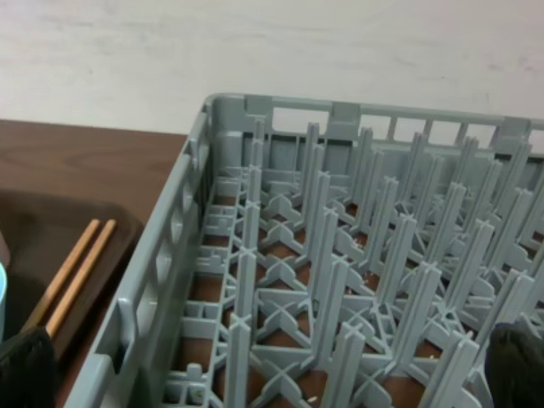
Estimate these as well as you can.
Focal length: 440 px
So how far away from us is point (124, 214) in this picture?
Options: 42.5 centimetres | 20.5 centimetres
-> 42.5 centimetres
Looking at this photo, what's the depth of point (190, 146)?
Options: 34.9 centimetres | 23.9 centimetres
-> 34.9 centimetres
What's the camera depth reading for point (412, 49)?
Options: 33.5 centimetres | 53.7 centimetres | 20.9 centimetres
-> 53.7 centimetres
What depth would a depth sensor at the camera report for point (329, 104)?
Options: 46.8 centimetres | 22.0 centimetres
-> 46.8 centimetres
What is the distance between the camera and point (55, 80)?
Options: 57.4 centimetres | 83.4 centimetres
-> 57.4 centimetres
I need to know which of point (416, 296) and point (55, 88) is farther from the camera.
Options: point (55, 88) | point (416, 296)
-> point (55, 88)
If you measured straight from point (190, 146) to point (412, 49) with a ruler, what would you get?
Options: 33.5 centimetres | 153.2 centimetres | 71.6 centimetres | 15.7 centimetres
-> 33.5 centimetres
